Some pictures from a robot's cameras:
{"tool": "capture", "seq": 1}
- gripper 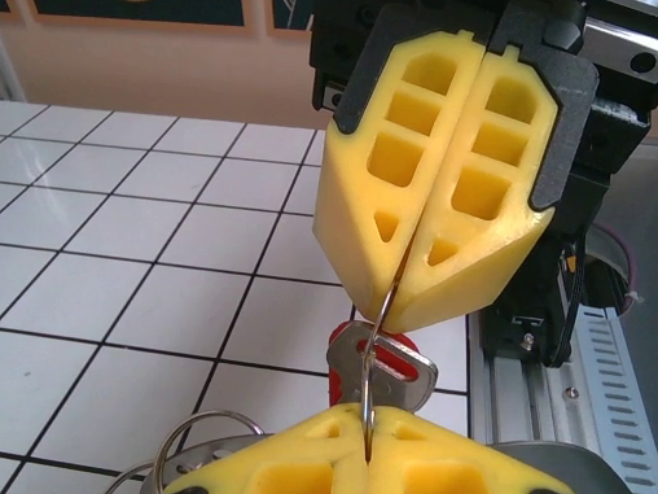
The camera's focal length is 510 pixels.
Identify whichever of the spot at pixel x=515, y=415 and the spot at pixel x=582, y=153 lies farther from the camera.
the spot at pixel x=515, y=415
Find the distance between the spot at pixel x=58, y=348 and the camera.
17 in
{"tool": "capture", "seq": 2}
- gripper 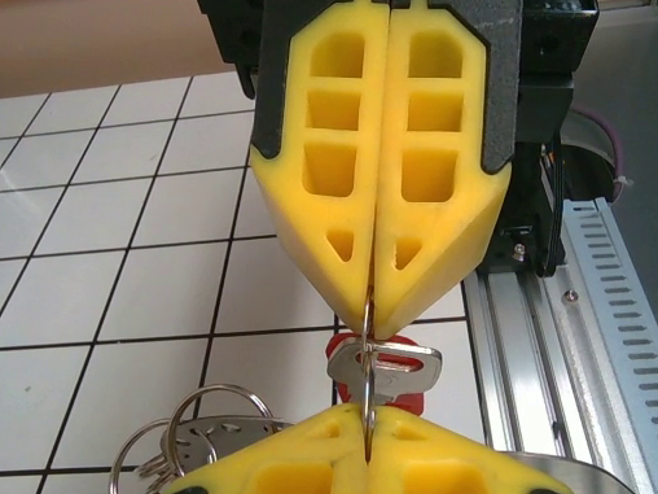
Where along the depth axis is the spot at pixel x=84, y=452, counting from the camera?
14 in
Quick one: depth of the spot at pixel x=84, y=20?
27 in
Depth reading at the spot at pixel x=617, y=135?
18 in
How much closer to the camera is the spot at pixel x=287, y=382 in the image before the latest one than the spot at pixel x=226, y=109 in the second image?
8 in
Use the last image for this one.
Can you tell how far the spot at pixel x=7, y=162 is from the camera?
24 in
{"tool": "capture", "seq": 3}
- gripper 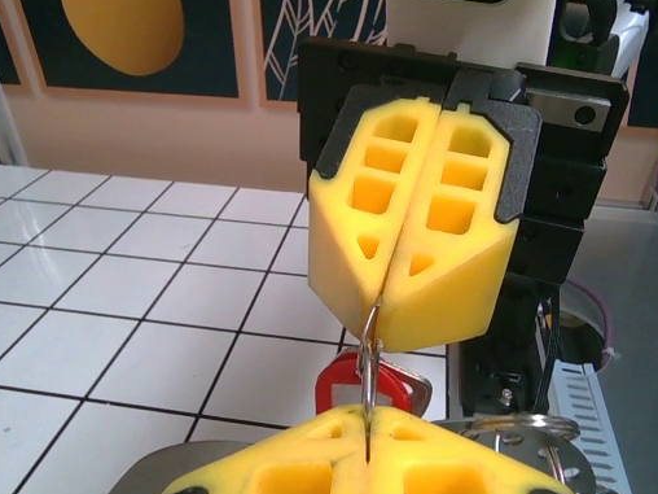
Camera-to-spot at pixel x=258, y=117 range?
30 in
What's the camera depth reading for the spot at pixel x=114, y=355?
19 in
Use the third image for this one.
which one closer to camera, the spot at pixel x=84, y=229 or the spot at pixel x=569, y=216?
the spot at pixel x=569, y=216
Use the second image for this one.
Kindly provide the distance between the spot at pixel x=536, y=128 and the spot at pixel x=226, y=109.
20 in
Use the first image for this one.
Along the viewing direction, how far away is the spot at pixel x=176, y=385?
16 in
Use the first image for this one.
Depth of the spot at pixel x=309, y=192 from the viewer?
23 in
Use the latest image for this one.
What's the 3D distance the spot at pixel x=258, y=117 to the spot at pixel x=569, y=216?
26 in
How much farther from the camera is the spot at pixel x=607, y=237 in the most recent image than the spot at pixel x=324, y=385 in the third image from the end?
9 in
